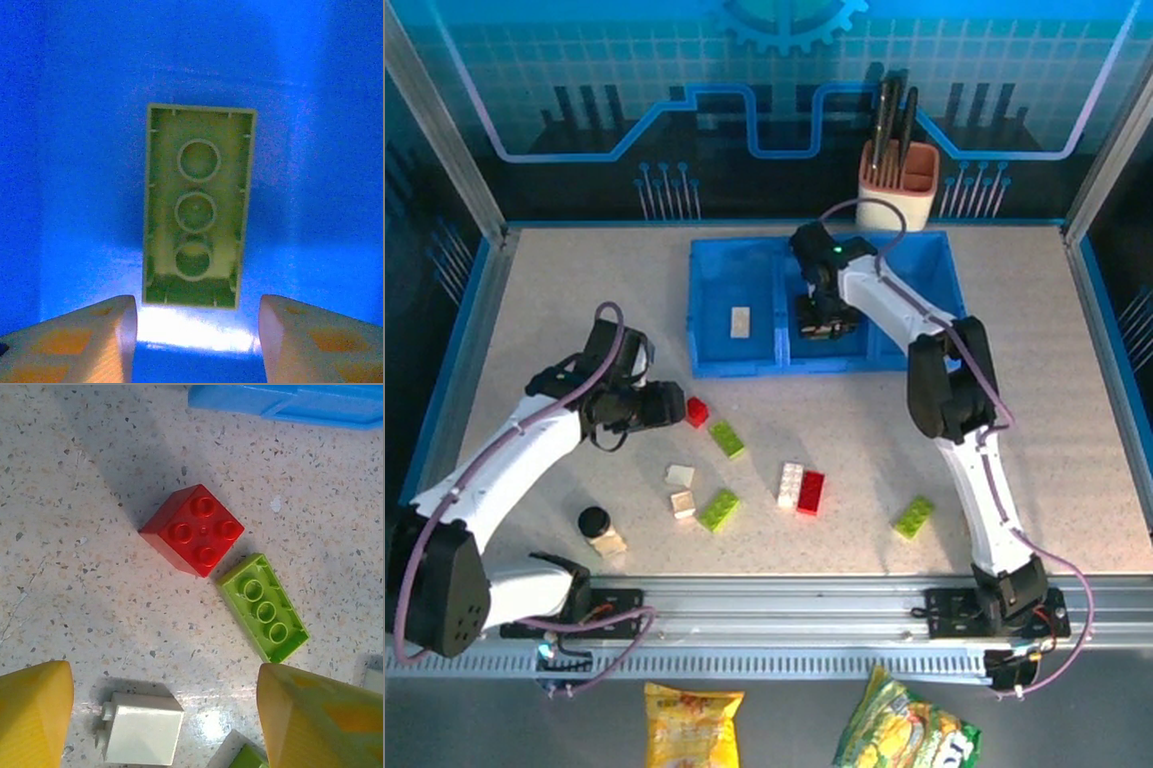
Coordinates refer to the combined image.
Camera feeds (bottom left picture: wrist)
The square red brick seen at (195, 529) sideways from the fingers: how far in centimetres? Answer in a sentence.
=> The arm's lateral step to align the jaws with the square red brick seen at (195, 529) is 1.4 cm right.
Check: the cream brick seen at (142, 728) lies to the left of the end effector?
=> yes
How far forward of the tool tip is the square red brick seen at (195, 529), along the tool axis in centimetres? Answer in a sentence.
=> The forward offset of the square red brick seen at (195, 529) from the gripper's fingertips along the tool axis is 7.9 cm.
